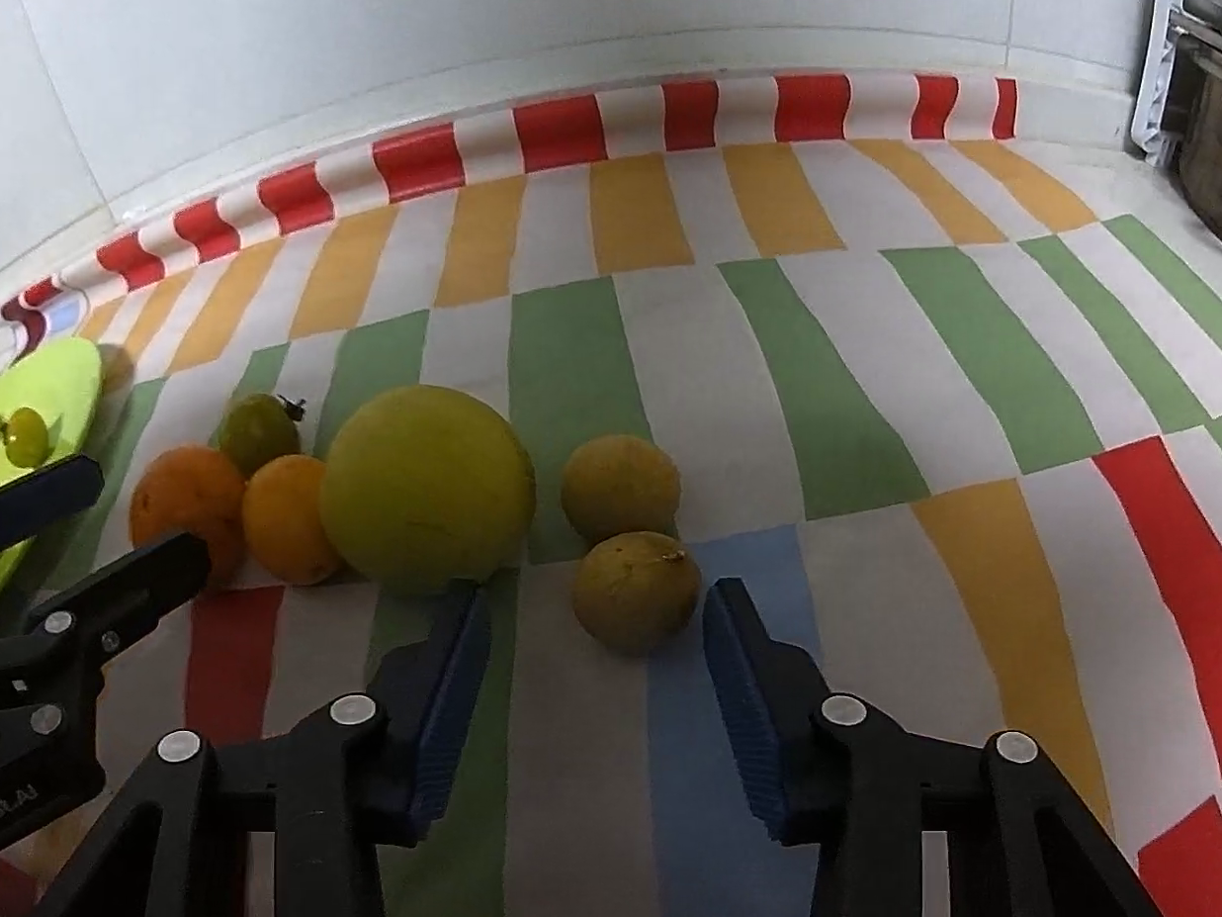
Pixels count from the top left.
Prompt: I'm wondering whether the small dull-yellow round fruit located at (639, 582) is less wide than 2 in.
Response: Yep.

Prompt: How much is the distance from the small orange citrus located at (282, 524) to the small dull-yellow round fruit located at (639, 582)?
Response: 9.0 cm.

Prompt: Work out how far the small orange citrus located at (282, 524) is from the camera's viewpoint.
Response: 13.8 cm.

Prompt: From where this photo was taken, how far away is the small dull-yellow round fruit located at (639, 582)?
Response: 12.1 cm.

